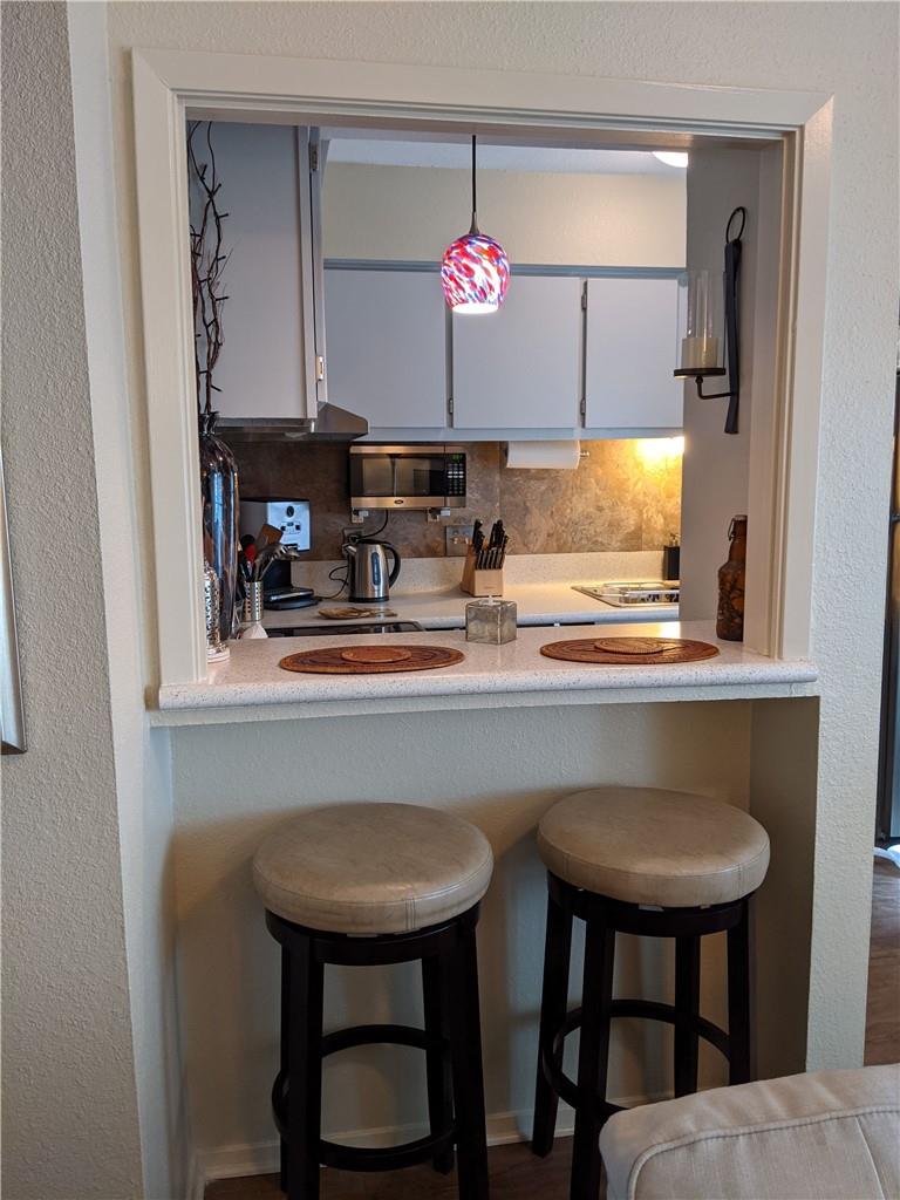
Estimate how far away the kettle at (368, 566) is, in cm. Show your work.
Endpoints: (370, 537), (370, 603)
Actual size ≈ 23.1 cm
Apparent size = 603 - 537 = 66 px
Focal length ≈ 940 px
Distance = focal length · actual size / apparent size = 940 · 23.1 / 66 = 329.0 cm
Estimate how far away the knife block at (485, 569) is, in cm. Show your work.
Endpoints: (483, 549), (483, 598)
Actual size ≈ 17.9 cm
Apparent size = 598 - 549 = 49 px
Distance = focal length · actual size / apparent size = 940 · 17.9 / 49 = 343.4 cm
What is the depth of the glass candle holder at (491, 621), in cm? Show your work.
Endpoints: (464, 621), (517, 621)
Actual size ≈ 9.8 cm
Apparent size = 517 - 464 = 53 px
Distance = focal length · actual size / apparent size = 940 · 9.8 / 53 = 173.8 cm
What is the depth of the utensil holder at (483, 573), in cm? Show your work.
Endpoints: (483, 549), (483, 598)
Actual size ≈ 17.9 cm
Apparent size = 598 - 549 = 49 px
Distance = focal length · actual size / apparent size = 940 · 17.9 / 49 = 343.4 cm
